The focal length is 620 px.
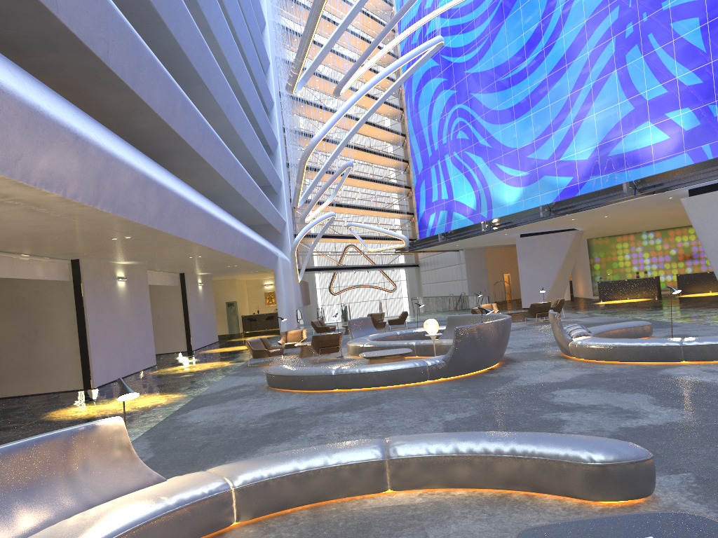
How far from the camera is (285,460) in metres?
5.45

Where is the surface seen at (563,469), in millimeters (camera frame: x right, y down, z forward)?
(1606, 1412, 4884)

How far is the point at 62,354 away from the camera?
1629 cm

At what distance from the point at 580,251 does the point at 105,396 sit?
3284 centimetres

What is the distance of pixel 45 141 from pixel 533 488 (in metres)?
6.48

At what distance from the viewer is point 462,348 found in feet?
38.5

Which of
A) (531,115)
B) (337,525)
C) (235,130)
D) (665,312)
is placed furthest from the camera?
(531,115)

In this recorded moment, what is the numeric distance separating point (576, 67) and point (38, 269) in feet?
72.3

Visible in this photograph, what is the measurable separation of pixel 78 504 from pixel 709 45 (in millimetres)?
22504

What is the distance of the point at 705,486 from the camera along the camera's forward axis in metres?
4.96

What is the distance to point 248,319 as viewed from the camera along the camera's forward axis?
38.8 metres

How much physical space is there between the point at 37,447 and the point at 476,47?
33137 mm

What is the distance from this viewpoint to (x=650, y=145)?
74.5 ft

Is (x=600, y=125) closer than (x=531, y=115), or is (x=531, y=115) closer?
(x=600, y=125)

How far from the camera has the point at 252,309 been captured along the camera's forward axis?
1731 inches

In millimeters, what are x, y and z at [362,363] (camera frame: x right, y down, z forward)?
(81, 1874, 15937)

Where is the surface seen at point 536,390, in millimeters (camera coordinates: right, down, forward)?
(2798, 1581, 9783)

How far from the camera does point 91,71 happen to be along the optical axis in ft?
40.5

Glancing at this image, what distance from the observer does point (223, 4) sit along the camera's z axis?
25911mm

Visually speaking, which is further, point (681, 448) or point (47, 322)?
point (47, 322)

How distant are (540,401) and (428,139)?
108 feet

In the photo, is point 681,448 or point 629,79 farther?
point 629,79

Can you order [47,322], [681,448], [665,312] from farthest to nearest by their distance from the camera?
1. [665,312]
2. [47,322]
3. [681,448]
